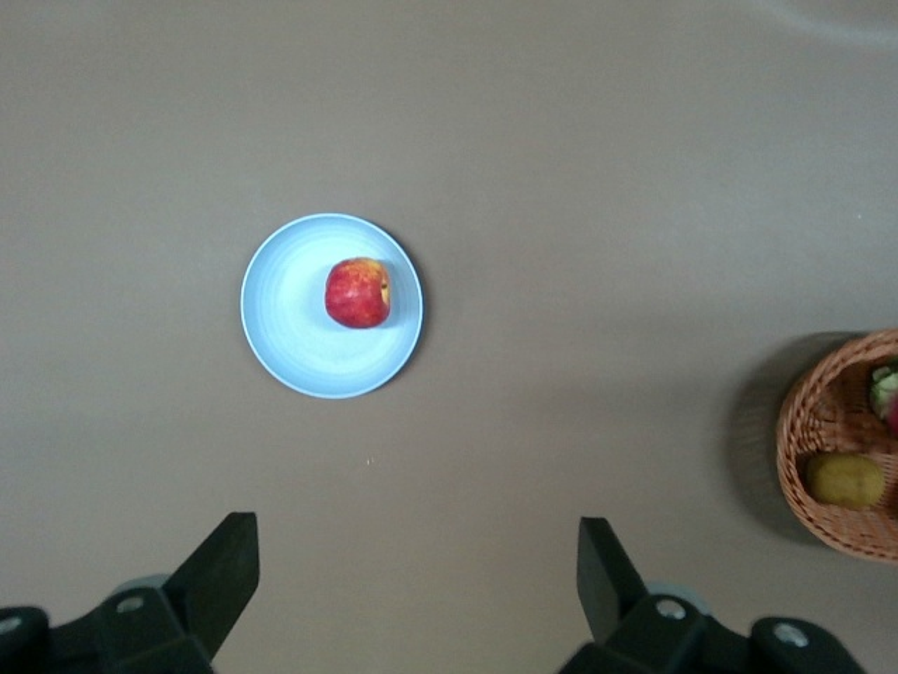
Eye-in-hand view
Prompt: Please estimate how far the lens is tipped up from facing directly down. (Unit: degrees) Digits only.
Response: 6

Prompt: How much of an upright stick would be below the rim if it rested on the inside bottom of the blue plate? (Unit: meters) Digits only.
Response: 0.016

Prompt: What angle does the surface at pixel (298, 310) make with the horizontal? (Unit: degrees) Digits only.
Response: 2

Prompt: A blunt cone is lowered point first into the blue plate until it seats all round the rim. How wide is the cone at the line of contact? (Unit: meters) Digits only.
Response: 0.186

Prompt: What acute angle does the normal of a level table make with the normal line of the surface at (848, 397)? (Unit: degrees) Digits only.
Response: 3

